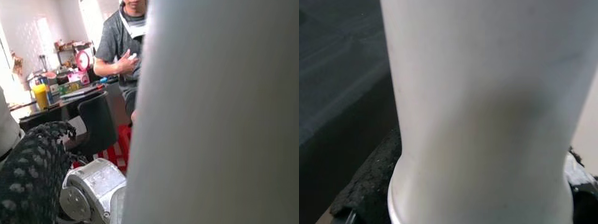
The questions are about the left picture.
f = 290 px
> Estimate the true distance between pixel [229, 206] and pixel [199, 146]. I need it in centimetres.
around 1.6 centimetres
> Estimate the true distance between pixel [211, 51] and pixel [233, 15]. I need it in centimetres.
around 1.4 centimetres
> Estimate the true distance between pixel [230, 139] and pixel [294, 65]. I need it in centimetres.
around 3.8 centimetres
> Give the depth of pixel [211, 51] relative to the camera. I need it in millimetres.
around 102 millimetres
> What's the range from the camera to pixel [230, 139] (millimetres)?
around 71 millimetres
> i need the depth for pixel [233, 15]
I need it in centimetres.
around 10.0 centimetres
